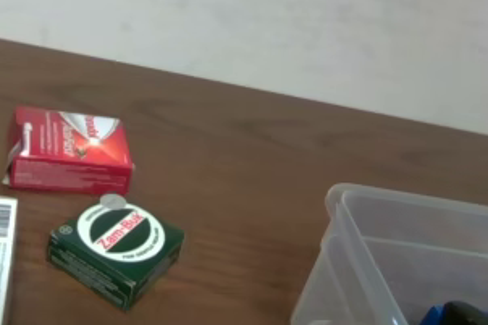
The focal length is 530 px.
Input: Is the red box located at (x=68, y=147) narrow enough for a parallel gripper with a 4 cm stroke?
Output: No.
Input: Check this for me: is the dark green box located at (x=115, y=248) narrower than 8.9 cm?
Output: Yes.
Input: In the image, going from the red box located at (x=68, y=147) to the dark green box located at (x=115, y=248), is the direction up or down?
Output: Down.
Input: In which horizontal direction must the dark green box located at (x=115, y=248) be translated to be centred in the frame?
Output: Right.
